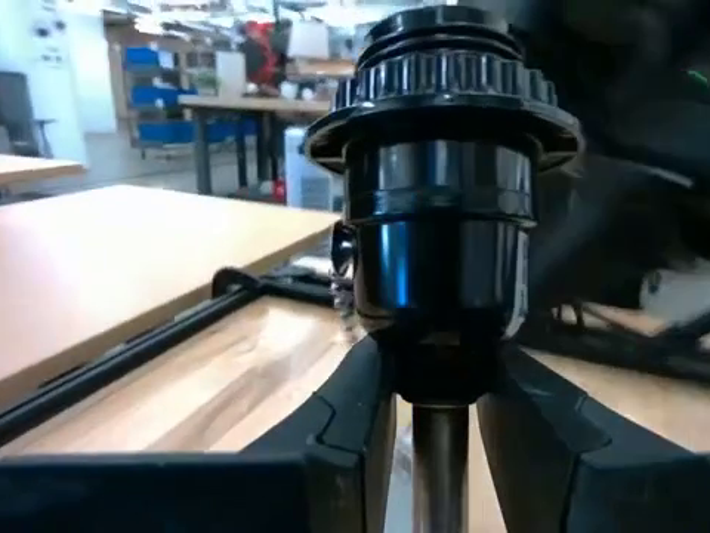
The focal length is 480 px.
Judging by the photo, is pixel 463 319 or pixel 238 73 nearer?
pixel 463 319

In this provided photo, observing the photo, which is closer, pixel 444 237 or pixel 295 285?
pixel 444 237

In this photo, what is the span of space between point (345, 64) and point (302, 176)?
4.029 ft

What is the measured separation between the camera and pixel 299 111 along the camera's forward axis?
100.98 inches

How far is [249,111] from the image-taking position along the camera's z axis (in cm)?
290.6

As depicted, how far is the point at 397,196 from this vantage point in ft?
0.292

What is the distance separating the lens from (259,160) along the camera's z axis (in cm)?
352.7

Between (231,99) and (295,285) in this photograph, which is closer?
(295,285)

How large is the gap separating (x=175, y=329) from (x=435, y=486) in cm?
53.0

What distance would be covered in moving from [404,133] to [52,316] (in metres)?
0.666

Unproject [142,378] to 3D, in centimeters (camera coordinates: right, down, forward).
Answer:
(-21.5, 11.4, 50.3)

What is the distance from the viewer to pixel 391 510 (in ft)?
0.901

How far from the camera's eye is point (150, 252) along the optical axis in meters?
0.869

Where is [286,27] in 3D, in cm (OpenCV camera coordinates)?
(-41.8, -147.4, 299.0)

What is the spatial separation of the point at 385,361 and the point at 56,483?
59 mm

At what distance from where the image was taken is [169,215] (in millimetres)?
1110

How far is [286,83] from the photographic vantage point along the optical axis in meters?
2.764

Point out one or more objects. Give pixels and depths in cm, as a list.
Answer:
- socket stem (441,453): 9.5 cm
